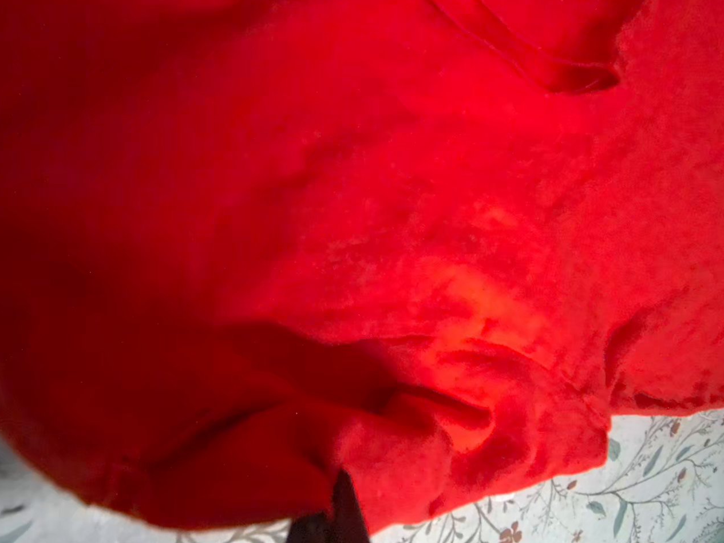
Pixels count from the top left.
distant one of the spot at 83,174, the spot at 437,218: the spot at 437,218
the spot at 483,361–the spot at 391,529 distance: 7.7 centimetres
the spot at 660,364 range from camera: 23.1 centimetres
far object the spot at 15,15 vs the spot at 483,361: the spot at 483,361
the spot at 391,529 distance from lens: 15.9 centimetres
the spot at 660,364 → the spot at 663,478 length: 11.6 centimetres
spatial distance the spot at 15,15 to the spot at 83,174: 2.7 centimetres
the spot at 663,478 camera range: 29.2 centimetres
